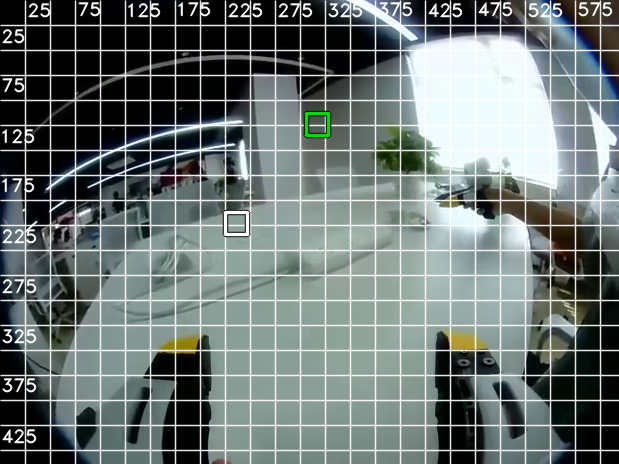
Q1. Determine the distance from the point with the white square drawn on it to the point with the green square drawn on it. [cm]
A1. 325.6

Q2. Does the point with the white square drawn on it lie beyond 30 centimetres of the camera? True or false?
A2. True

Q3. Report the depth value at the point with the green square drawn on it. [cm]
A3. 322.2

